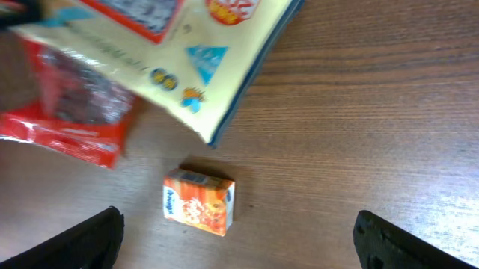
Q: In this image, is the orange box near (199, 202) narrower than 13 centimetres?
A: yes
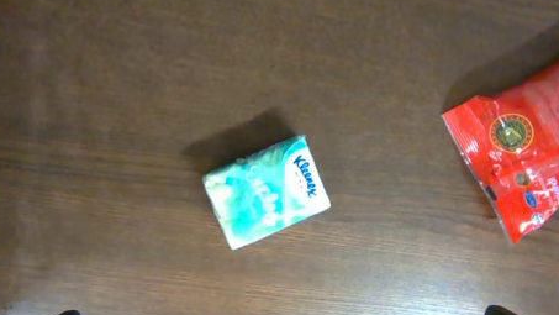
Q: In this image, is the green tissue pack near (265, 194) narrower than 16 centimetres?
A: yes
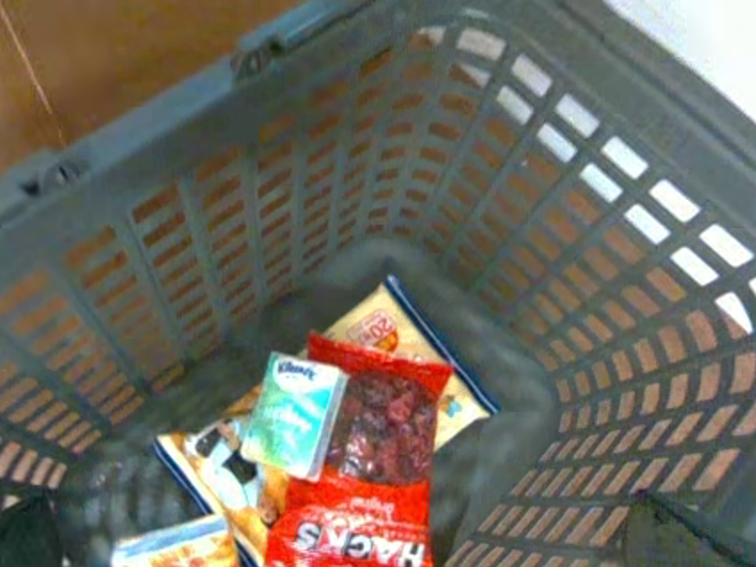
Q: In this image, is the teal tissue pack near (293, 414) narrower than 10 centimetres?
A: yes
